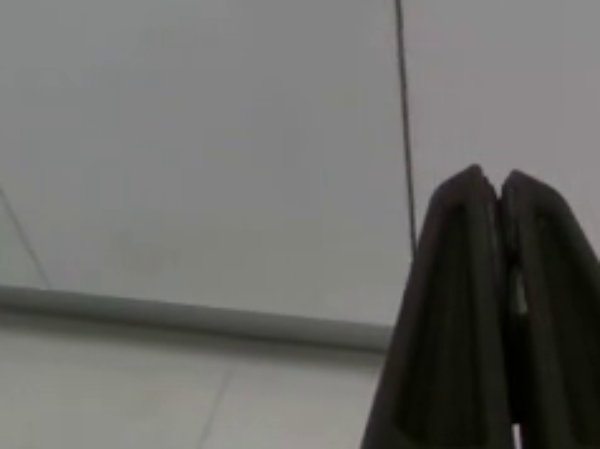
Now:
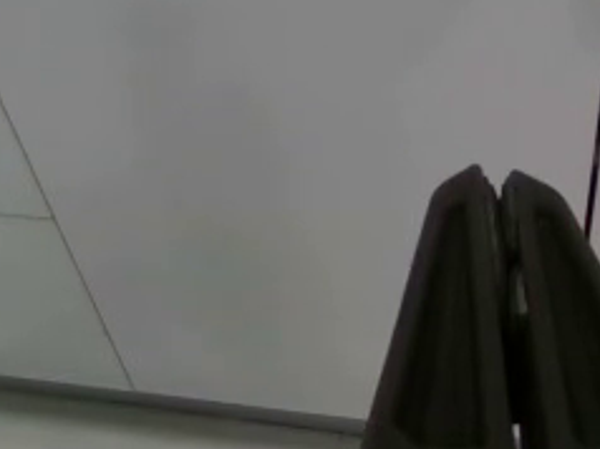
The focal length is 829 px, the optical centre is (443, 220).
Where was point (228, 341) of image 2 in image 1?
[122, 236]
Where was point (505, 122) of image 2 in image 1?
[319, 17]
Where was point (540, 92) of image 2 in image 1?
out of view
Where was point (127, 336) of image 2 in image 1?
[36, 234]
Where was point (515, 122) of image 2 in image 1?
[327, 16]
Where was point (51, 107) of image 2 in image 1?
out of view
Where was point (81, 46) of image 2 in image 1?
out of view
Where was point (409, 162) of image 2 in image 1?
[249, 56]
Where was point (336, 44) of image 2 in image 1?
out of view
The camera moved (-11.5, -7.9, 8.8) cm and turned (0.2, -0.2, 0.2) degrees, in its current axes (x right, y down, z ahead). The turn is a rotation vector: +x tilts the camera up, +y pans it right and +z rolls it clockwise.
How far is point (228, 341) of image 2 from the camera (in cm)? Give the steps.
In image 1: (122, 236)
Lens distortion: small
Without the rotation = (122, 236) rotated by (-0.2, 0.2, -0.2) degrees = (125, 240)
Shift in x = 125 - 228 = -103 px
Pixels from centre = 125 - 443 = -318 px
Depth = (focal length * move right - pixels from centre * move ahead) / shift = (829 * (-11.5) - (-318) * 8.8) / (-103) = (-9533.5 - (-2798.4)) / (-103) = -6735.1 / (-103) = 65.4 cm
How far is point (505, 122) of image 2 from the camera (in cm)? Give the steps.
In image 1: (319, 17)
Lens distortion: small
Without the rotation = (319, 17) rotated by (-0.2, 0.2, -0.2) degrees = (321, 21)
Shift in x = 321 - 505 = -184 px
Pixels from centre = 321 - 443 = -122 px
Depth = (focal length * move right - pixels from centre * move ahead) / shift = (829 * (-11.5) - (-122) * 8.8) / (-184) = (-9533.5 - (-1073.6)) / (-184) = -8459.9 / (-184) = 46.0 cm
